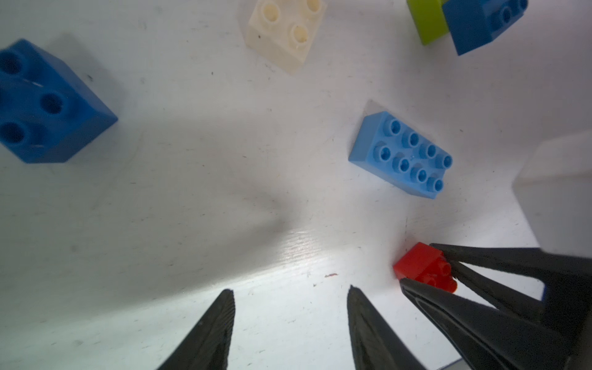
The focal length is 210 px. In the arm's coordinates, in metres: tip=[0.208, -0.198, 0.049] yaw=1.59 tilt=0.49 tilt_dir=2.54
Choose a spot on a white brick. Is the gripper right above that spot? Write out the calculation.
White brick: pixel (284, 32)
Where the gripper would land: (275, 262)
Offset right in the picture ≈ 0.001 m
Offset up in the picture ≈ 0.119 m
Picture right, in the arm's axes = (cos(yaw), sin(yaw)) = (cos(1.59), sin(1.59)) = (-0.019, 1.000)
Picture up, in the arm's axes = (-sin(yaw), cos(yaw)) = (-1.000, -0.019)
Move = offset right × picture right + offset up × picture up = 0.001 × (-0.019, 1.000) + 0.119 × (-1.000, -0.019) = (-0.119, -0.001) m
Target = tip + move = (0.208, -0.198) + (-0.119, -0.001) = (0.089, -0.199) m
Length of the move = √((-0.119)² + (-0.001)²) = 0.119 m
Lined up (within 0.02 m)? 0.119 ≥ 0.02, so no
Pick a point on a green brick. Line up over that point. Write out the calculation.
Green brick: pixel (425, 22)
Where the gripper would land: (275, 262)
Offset right in the picture ≈ 0.102 m
Offset up in the picture ≈ 0.146 m
Picture right, in the arm's axes = (cos(yaw), sin(yaw)) = (cos(1.59), sin(1.59)) = (-0.019, 1.000)
Picture up, in the arm's axes = (-sin(yaw), cos(yaw)) = (-1.000, -0.019)
Move = offset right × picture right + offset up × picture up = 0.102 × (-0.019, 1.000) + 0.146 × (-1.000, -0.019) = (-0.148, 0.099) m
Target = tip + move = (0.208, -0.198) + (-0.148, 0.099) = (0.060, -0.099) m
Length of the move = √((-0.148)² + 0.099²) = 0.178 m
Lined up before the move (within 0.02 m)? 0.178 ≥ 0.02, so no
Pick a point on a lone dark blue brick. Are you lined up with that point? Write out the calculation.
Lone dark blue brick: pixel (48, 106)
Where the gripper would land: (275, 262)
Offset right in the picture ≈ -0.093 m
Offset up in the picture ≈ 0.080 m
Picture right, in the arm's axes = (cos(yaw), sin(yaw)) = (cos(1.59), sin(1.59)) = (-0.019, 1.000)
Picture up, in the arm's axes = (-sin(yaw), cos(yaw)) = (-1.000, -0.019)
Move = offset right × picture right + offset up × picture up = -0.093 × (-0.019, 1.000) + 0.080 × (-1.000, -0.019) = (-0.078, -0.095) m
Target = tip + move = (0.208, -0.198) + (-0.078, -0.095) = (0.130, -0.293) m
Length of the move = √((-0.078)² + (-0.095)²) = 0.123 m
Lined up (within 0.02 m)? 0.123 ≥ 0.02, so no
